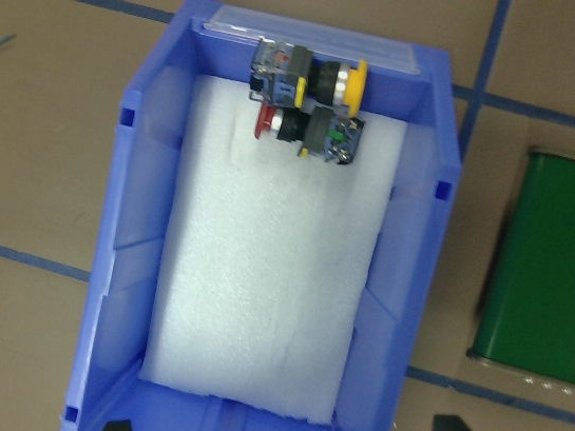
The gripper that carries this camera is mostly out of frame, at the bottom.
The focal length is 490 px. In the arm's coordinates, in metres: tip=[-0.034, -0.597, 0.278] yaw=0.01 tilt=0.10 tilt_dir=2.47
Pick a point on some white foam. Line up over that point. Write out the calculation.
White foam: at (273, 231)
Spot straight below the gripper: (281, 309)
Offset right in the image ~ -0.005 m
Offset up in the image ~ 0.064 m
Image right, in the arm's axes = (cos(yaw), sin(yaw)) = (cos(0.01), sin(0.01)) = (1.000, 0.010)
Image up, in the arm's axes = (-sin(yaw), cos(yaw)) = (-0.010, 1.000)
Move = offset right * image right + offset up * image up = -0.005 * (1.000, 0.010) + 0.064 * (-0.010, 1.000) = (-0.006, 0.064) m
Goal = tip + move = (-0.034, -0.597) + (-0.006, 0.064) = (-0.040, -0.533) m
Length of the move = sqrt((-0.006)**2 + 0.064**2) = 0.064 m
Lined up before the move (within 0.02 m)? 0.064 >= 0.02, so no
